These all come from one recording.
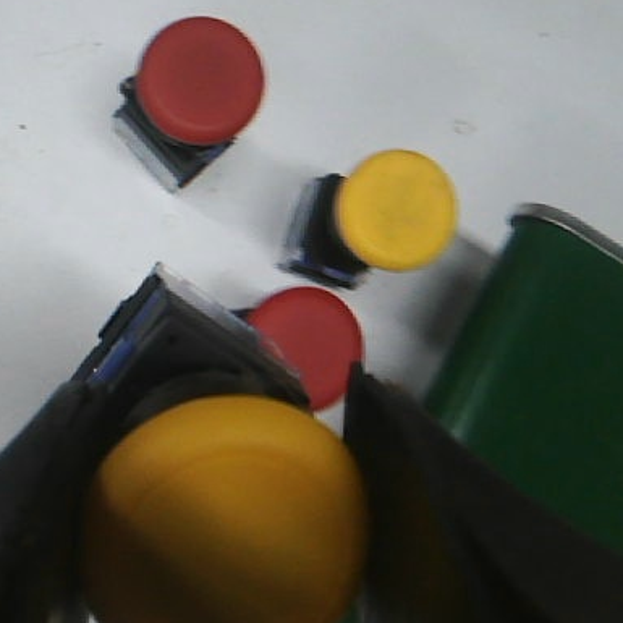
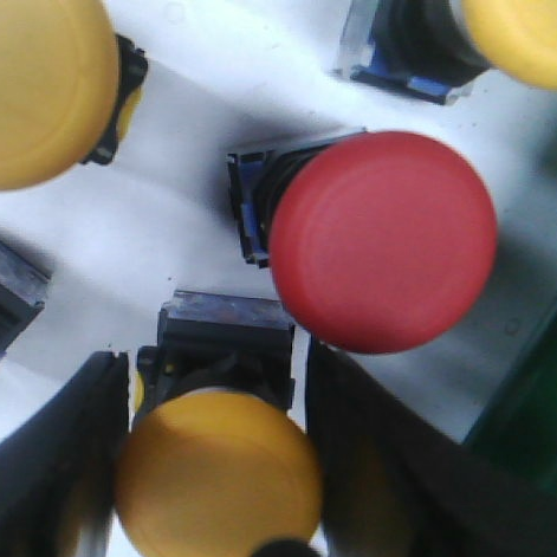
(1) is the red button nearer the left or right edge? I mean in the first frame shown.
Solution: left
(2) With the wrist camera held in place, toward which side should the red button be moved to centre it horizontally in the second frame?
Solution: left
